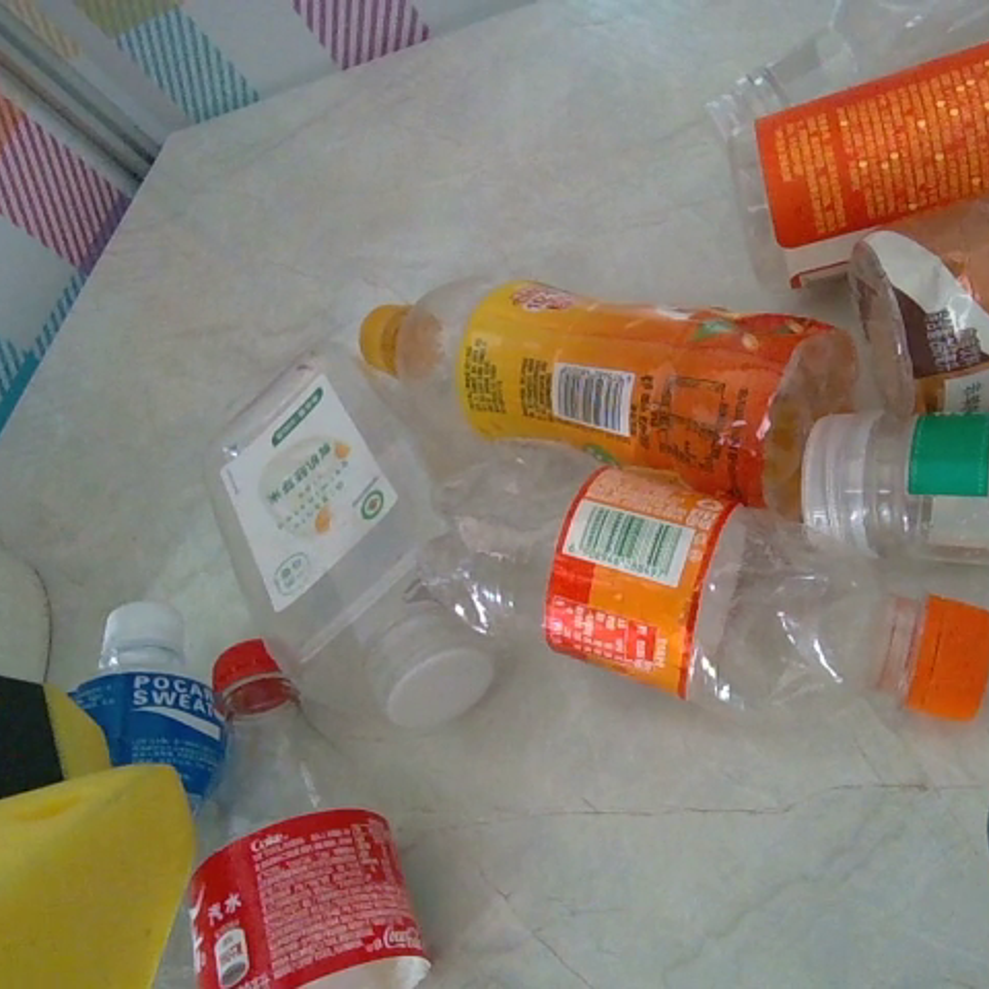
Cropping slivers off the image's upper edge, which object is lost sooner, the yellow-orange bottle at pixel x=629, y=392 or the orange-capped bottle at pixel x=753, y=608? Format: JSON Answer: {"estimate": "the yellow-orange bottle"}
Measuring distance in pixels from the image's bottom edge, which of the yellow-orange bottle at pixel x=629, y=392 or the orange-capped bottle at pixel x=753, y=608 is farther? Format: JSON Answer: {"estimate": "the yellow-orange bottle"}
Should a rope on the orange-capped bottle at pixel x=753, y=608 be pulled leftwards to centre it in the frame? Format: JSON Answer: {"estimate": "yes"}
